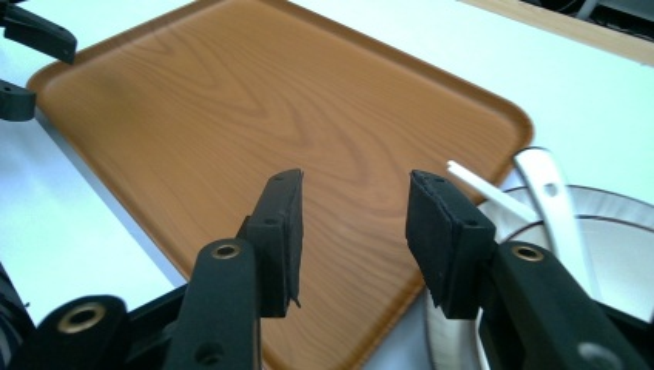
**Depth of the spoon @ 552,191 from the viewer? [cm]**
Approximately 13.8 cm

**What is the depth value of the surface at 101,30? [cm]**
Approximately 37.1 cm

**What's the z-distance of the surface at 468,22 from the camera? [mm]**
Approximately 370 mm

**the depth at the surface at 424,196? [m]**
Approximately 0.092 m

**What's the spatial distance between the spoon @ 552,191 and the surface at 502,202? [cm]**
Approximately 5.4 cm

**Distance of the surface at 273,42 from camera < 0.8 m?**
Yep

